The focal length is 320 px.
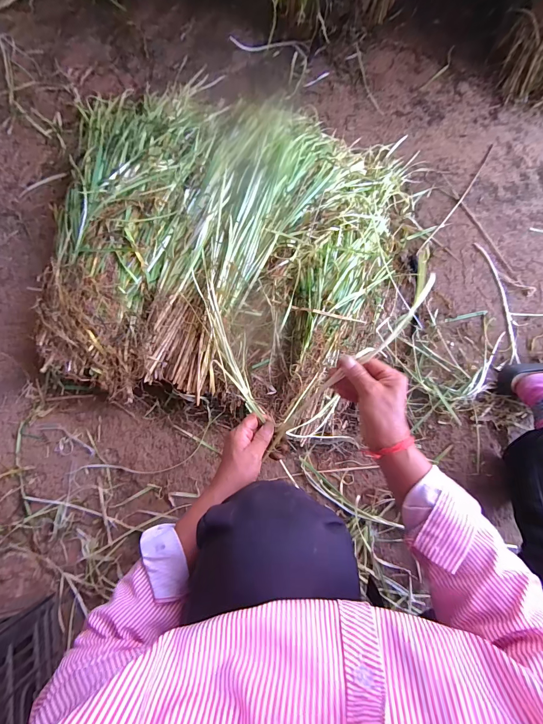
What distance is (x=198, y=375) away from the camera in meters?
0.64

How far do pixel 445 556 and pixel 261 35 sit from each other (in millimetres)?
1141

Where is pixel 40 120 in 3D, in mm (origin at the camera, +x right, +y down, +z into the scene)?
(-558, -582, 783)

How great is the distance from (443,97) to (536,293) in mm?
528

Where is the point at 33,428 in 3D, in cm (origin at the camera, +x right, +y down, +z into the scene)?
(-50.3, 14.1, 68.4)

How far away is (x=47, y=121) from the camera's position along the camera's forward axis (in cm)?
78.0

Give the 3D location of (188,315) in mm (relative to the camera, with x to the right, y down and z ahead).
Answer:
(-165, -93, 641)

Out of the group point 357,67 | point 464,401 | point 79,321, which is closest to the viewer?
point 79,321

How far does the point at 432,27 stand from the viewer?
80.3 cm

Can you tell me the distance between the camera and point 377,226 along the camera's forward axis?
701mm

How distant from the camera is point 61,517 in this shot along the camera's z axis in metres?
0.66

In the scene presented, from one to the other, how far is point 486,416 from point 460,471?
127mm

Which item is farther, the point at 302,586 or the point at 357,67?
the point at 357,67

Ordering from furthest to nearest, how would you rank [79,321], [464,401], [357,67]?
[357,67]
[464,401]
[79,321]

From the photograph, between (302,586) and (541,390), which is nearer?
(302,586)

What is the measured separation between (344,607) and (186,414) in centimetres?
49.7

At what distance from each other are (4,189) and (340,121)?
0.82 meters

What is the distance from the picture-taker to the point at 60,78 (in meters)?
0.79

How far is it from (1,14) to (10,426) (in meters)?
1.03

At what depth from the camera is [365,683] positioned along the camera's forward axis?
0.21 meters

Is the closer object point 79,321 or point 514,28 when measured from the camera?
point 79,321

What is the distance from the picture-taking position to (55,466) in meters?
0.67

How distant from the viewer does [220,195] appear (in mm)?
644
